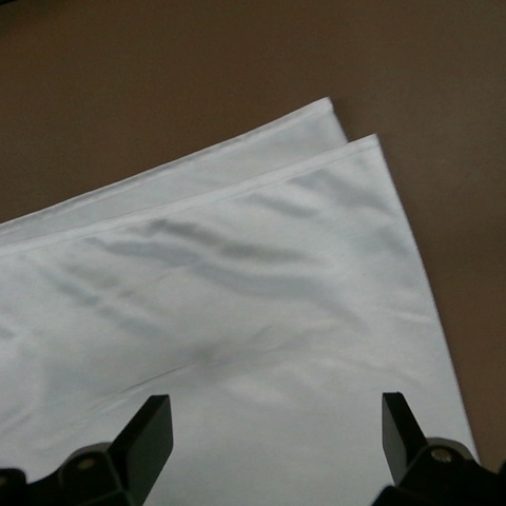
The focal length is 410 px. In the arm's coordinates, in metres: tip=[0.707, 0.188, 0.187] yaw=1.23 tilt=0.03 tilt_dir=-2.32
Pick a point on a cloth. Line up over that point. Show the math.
Cloth: pixel (264, 299)
Spot straight below the gripper: (296, 301)
Offset right in the picture ≈ -0.027 m
Offset up in the picture ≈ 0.002 m
Picture right, in the arm's axes = (cos(yaw), sin(yaw)) = (cos(1.23), sin(1.23)) = (0.334, 0.942)
Picture up, in the arm's axes = (-sin(yaw), cos(yaw)) = (-0.942, 0.334)
Move = offset right * picture right + offset up * picture up = -0.027 * (0.334, 0.942) + 0.002 * (-0.942, 0.334) = (-0.011, -0.025) m
New position = tip + move = (0.707, 0.188) + (-0.011, -0.025) = (0.696, 0.163) m
Length of the move = sqrt((-0.011)^2 + (-0.025)^2) = 0.027 m
Lined up before moving (within 0.02 m)? 0.027 >= 0.02, so no
